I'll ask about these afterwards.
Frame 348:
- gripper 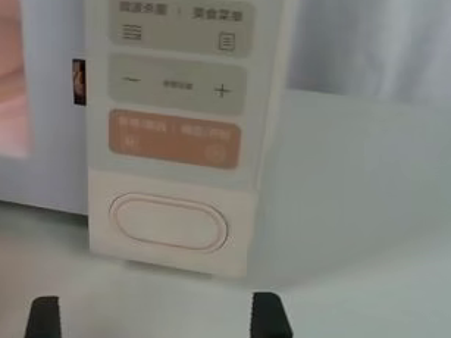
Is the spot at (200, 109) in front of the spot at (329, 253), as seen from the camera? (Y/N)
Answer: Y
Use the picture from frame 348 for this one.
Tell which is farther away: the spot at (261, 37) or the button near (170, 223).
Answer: button near (170, 223)
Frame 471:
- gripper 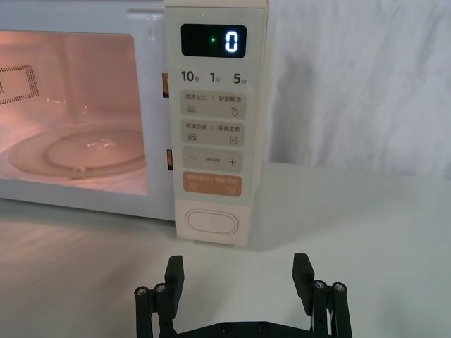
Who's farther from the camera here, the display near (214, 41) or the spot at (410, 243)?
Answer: spot at (410, 243)
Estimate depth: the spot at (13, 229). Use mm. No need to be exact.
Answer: 335
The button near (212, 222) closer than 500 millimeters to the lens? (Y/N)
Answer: Y
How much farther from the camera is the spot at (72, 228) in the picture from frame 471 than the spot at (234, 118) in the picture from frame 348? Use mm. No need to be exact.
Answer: 92
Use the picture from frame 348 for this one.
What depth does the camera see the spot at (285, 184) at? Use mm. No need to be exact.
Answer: 394
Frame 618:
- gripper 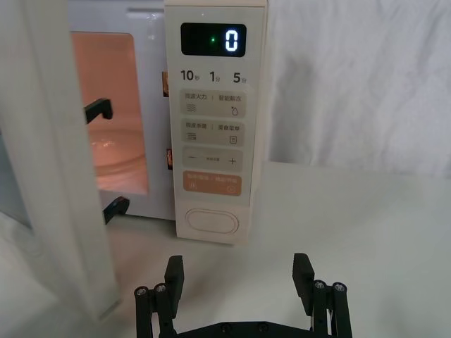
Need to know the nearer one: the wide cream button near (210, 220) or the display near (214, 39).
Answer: display
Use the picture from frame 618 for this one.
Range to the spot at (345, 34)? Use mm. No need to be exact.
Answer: 514
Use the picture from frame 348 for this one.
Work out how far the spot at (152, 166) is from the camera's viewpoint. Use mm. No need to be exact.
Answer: 265
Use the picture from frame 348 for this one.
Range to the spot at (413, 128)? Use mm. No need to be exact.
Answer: 481
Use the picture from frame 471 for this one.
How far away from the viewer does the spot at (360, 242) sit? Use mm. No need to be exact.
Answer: 339
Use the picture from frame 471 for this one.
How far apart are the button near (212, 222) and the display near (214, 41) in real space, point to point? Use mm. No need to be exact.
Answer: 176
